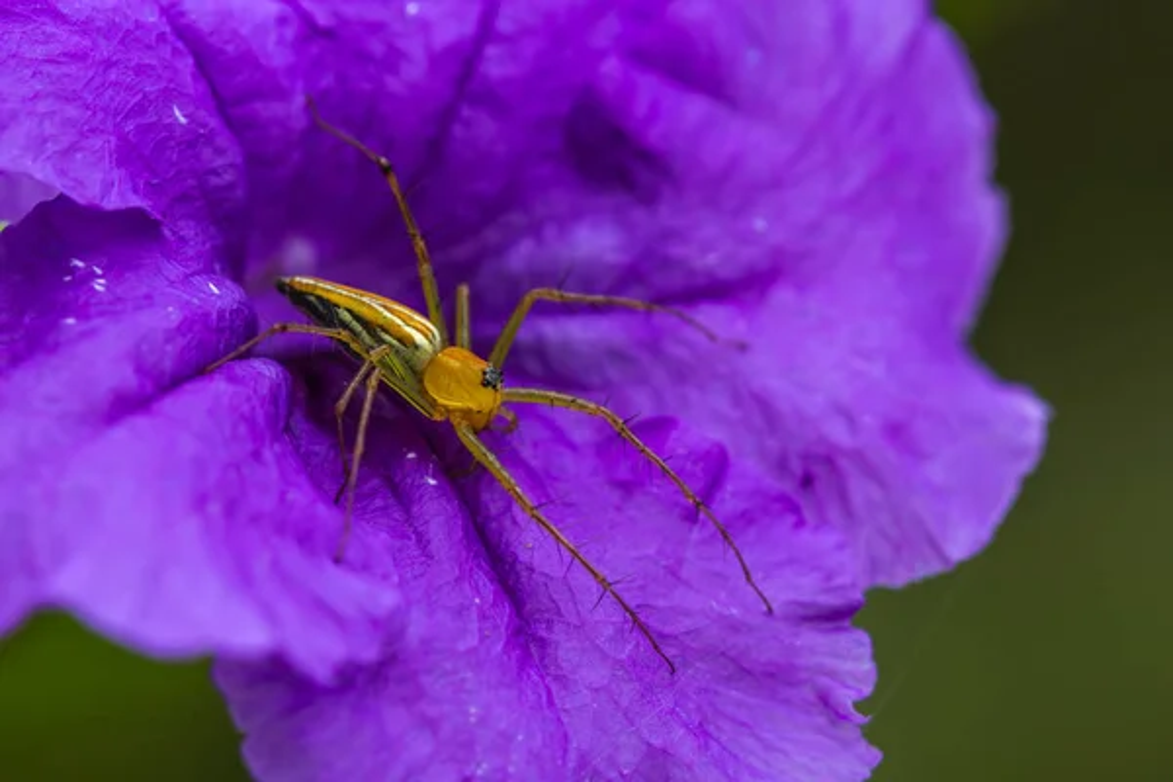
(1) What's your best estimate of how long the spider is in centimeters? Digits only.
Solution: 2.0
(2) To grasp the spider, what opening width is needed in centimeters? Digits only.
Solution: 1.1
